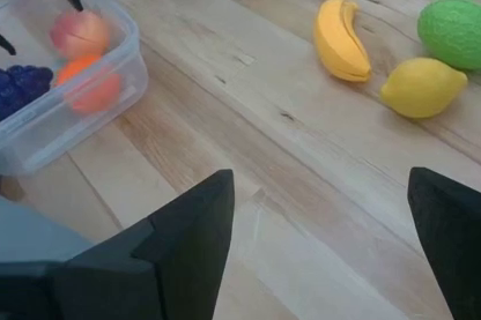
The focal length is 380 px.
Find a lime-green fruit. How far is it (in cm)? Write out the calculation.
Position in the image: (461, 29)
Opposite edges: (465, 68), (474, 2)
Span in the image = √((474 - 465)² + (68 - 2)²) = 67 px
Physical span ≈ 5.0 cm
Distance = focal length · physical span / span in the image = 380 · 5.0 / 67 = 28.4 cm
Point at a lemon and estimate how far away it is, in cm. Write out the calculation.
Position in the image: (422, 86)
Opposite edges: (405, 114), (440, 61)
Span in the image = √((440 - 405)² + (114 - 61)²) = 64 px
Physical span ≈ 4.4 cm
Distance = focal length · physical span / span in the image = 380 · 4.4 / 64 = 26.1 cm
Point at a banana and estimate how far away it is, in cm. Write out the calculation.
Position in the image: (340, 50)
Opposite edges: (315, 47), (357, 38)
Span in the image = √((357 - 315)² + (47 - 38)²) = 43 px
Physical span ≈ 3.5 cm
Distance = focal length · physical span / span in the image = 380 · 3.5 / 43 = 30.9 cm
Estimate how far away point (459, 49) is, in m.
0.28
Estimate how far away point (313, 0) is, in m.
0.39
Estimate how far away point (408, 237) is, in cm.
23.7
